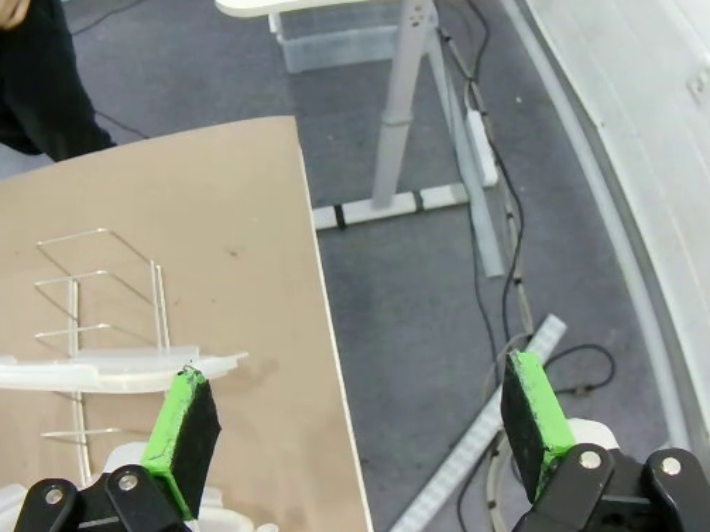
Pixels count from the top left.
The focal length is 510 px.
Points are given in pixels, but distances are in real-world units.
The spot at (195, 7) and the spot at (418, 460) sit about 1.897 m from each other.
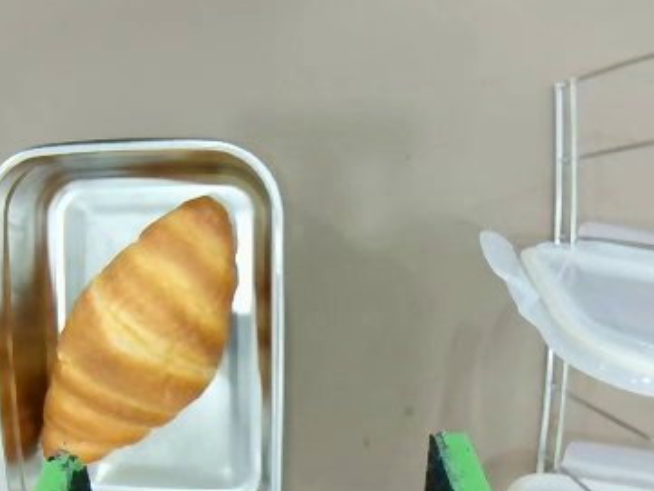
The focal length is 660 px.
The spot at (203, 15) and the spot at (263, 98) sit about 0.055 m from each other.
